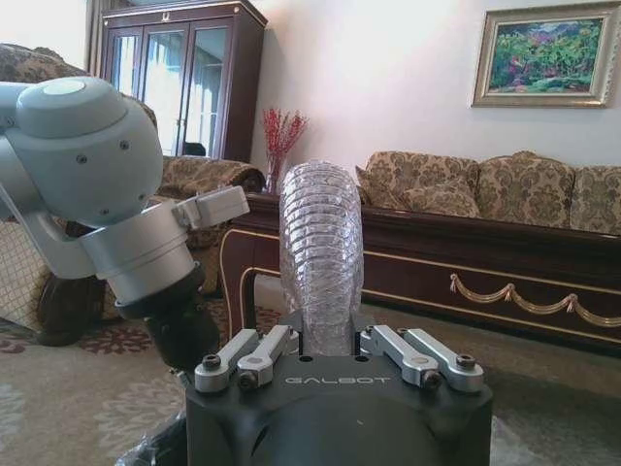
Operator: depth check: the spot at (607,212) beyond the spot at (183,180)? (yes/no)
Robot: Yes
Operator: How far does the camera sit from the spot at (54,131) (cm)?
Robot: 22.9
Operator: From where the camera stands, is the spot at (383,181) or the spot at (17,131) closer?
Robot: spot at (17,131)
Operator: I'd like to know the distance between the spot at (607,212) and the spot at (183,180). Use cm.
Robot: 229.2
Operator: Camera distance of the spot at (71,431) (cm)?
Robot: 73.5
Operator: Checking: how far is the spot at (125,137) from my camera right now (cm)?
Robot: 24.7
